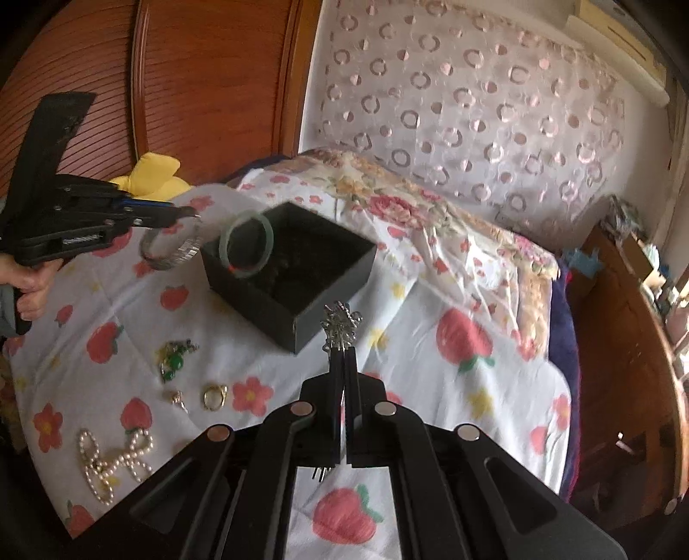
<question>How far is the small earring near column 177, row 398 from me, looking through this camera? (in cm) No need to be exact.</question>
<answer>18cm</answer>
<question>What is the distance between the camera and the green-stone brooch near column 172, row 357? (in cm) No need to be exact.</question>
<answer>20cm</answer>
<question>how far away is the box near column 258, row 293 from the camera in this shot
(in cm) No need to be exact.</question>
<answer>20cm</answer>
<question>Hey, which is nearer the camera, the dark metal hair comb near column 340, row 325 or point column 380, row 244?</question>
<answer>the dark metal hair comb near column 340, row 325</answer>
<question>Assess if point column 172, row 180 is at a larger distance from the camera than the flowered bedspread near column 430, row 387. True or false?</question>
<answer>true</answer>
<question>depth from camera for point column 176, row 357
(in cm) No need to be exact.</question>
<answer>20cm</answer>
